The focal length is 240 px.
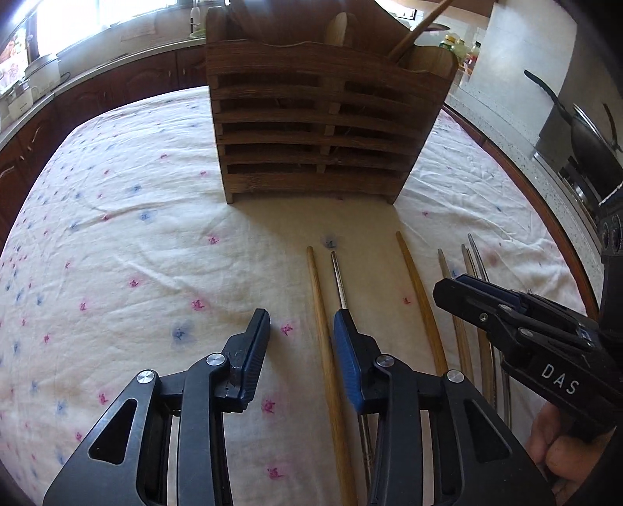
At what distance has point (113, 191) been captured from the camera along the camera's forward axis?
0.547ft

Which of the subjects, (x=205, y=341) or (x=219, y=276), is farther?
(x=219, y=276)

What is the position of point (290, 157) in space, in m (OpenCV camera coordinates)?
(-0.006, -0.063, 0.145)

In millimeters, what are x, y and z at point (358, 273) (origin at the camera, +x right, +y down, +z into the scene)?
(37, 11, 148)

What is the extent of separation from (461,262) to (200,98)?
0.389 metres

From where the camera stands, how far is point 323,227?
16.6 cm

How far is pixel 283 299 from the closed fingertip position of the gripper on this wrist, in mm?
14

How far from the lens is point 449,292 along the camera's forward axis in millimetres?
118

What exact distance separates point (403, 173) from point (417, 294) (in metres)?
0.093

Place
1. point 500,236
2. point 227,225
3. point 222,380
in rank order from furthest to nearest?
point 500,236 → point 227,225 → point 222,380

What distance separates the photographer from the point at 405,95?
112 mm

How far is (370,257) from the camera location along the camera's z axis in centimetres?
15.7

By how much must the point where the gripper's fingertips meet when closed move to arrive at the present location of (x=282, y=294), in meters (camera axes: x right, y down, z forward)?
(-0.010, -0.013, 0.004)

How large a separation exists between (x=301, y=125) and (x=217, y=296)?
11.3cm

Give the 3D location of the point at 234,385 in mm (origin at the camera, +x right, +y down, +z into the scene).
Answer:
(-21, 42, 69)

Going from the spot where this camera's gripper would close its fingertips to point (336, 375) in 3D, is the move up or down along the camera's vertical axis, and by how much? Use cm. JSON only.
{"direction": "down", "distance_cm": 2.7}

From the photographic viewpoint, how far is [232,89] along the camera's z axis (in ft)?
0.335

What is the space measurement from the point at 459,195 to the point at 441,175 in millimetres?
34

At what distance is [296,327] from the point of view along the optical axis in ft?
0.409

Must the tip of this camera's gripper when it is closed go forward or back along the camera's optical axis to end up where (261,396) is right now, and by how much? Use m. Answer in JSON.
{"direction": "back", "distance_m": 0.028}

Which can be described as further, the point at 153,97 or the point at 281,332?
the point at 153,97

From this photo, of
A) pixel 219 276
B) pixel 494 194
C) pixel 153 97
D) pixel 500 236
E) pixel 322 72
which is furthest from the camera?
pixel 153 97

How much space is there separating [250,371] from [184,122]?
292 millimetres

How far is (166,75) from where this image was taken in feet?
2.394

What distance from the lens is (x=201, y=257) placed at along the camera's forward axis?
14.1cm

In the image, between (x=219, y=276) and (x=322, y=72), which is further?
(x=219, y=276)

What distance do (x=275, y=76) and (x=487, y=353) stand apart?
0.726 feet
